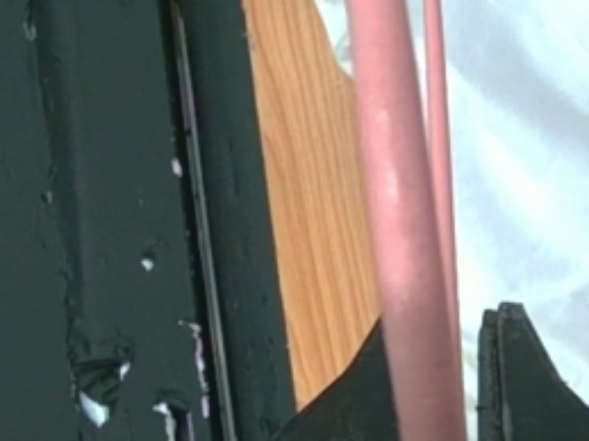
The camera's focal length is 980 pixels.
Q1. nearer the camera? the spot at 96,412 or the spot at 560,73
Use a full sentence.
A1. Of the spot at 96,412 and the spot at 560,73, nearest the camera position is the spot at 560,73.

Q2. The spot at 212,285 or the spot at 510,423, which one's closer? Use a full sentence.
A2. In this photo, of the spot at 510,423 and the spot at 212,285, the one closer to the camera is the spot at 510,423.

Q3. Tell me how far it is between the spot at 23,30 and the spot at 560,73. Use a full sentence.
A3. The direct distance between the spot at 23,30 and the spot at 560,73 works out to 25.8 centimetres.

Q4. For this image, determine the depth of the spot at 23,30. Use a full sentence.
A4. Seen from the camera, the spot at 23,30 lies at a depth of 47.9 centimetres.

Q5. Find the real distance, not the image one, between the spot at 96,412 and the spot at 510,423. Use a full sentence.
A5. distance from the spot at 96,412 to the spot at 510,423 is roughly 38.3 centimetres

